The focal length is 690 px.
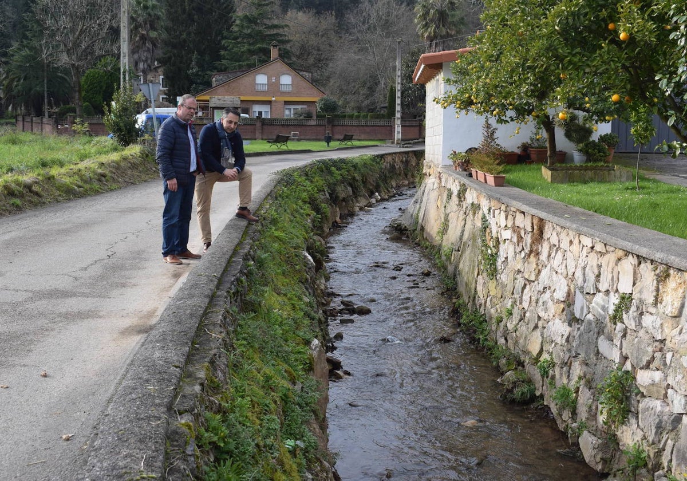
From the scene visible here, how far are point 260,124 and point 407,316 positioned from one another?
131 feet

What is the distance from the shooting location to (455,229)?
13.7m

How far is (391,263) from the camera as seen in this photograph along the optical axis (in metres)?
14.6

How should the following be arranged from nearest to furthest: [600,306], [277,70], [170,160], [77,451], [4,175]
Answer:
[77,451] < [600,306] < [170,160] < [4,175] < [277,70]

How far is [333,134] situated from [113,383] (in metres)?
47.4

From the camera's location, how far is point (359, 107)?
63250mm

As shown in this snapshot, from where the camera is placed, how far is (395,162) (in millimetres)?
32156

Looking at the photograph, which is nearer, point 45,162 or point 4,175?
point 4,175

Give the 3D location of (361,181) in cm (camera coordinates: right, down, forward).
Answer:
(65, -211, 2491)

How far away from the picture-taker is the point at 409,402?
7.74m

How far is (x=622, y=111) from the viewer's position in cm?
1067

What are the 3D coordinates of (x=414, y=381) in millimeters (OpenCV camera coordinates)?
(851, 1692, 8344)

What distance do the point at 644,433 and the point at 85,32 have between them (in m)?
48.1

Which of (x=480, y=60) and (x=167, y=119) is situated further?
(x=480, y=60)

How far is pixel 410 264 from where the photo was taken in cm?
1452

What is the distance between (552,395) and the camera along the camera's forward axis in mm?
7137

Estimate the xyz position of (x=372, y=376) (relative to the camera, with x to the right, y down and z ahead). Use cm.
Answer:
(36, 165, 844)

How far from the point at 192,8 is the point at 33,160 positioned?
169ft

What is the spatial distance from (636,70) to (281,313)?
456 cm

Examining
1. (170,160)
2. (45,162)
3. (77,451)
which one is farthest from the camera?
(45,162)

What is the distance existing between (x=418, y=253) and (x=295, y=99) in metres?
46.6

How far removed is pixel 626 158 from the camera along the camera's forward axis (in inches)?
734

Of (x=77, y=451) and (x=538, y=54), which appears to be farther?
(x=538, y=54)
